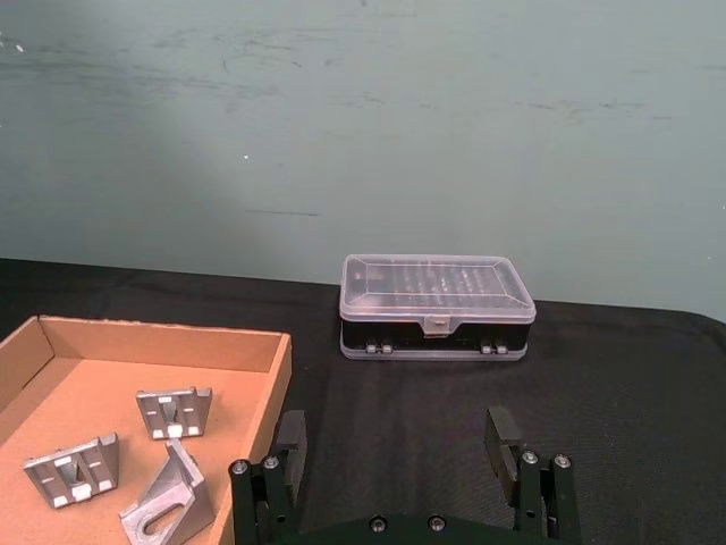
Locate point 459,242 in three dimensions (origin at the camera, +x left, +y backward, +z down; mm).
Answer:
(-157, -719, -50)

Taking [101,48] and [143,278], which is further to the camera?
[101,48]

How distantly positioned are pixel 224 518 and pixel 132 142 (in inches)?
25.40

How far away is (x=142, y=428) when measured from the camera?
30.3 centimetres

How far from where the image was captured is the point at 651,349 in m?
0.391

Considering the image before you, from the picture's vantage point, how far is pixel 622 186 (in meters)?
0.637

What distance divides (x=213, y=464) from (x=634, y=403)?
30.8 cm

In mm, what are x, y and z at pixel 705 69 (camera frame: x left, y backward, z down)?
(-424, -548, -252)

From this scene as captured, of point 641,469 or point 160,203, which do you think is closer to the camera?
point 641,469

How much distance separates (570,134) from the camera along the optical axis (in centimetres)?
60.8

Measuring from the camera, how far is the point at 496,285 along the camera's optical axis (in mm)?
380

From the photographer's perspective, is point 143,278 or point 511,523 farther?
point 143,278

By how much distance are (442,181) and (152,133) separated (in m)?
0.448

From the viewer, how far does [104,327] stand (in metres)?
0.342

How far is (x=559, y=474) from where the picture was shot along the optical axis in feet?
0.421

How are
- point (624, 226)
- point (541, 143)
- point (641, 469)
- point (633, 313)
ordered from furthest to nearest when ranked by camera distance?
point (624, 226) → point (541, 143) → point (633, 313) → point (641, 469)

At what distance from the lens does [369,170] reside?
26.52 inches

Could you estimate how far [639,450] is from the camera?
302 millimetres

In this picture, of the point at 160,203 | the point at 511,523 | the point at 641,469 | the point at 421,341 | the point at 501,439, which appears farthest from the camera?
the point at 160,203

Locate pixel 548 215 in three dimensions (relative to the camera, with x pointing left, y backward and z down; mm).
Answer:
(-282, -674, -88)

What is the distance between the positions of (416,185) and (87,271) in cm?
44.7

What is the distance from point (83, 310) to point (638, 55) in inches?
27.16

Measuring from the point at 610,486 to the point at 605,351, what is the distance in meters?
0.138
